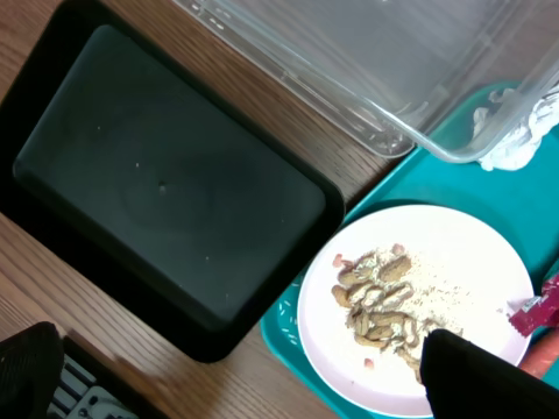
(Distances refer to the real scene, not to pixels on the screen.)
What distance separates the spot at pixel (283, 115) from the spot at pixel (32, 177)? About 23.4 centimeters.
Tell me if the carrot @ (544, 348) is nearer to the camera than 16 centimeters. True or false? False.
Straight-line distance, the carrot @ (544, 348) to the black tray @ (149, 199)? About 35.4 centimeters.
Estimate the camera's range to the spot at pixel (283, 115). About 31.8 centimeters.
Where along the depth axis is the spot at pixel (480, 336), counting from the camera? About 33.4 centimeters.
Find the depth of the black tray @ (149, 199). About 32.8 centimeters.
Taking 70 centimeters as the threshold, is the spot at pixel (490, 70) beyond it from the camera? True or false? False.
